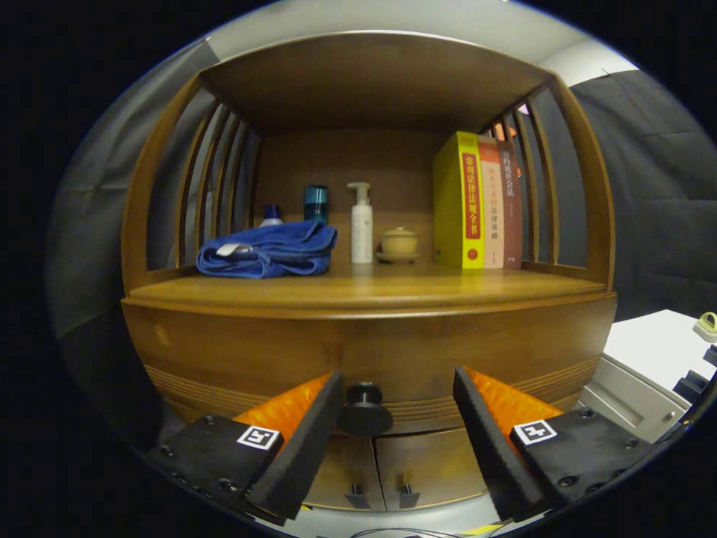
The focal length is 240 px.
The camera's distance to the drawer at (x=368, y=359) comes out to 17.1 centimeters.
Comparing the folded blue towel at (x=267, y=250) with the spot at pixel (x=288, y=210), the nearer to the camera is the folded blue towel at (x=267, y=250).
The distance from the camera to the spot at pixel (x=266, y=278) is 28.7 centimeters.
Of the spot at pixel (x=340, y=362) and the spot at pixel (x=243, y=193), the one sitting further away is the spot at pixel (x=243, y=193).
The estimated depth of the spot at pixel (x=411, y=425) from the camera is 16.8 centimeters.
